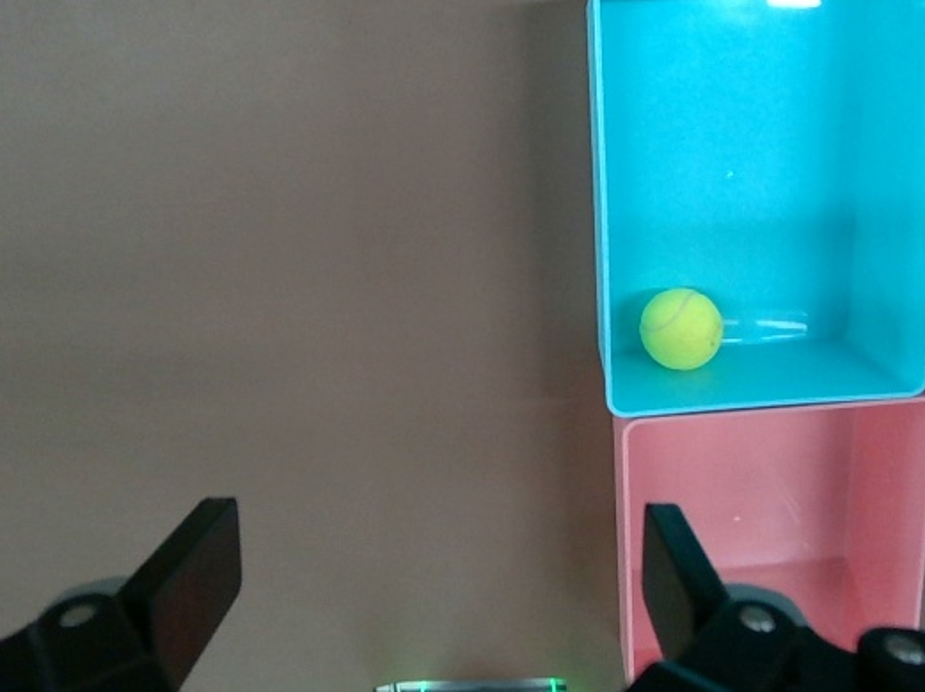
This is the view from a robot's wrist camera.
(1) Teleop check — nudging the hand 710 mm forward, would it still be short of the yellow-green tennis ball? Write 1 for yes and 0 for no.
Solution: 0
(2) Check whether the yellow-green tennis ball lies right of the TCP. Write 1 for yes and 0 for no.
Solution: 1
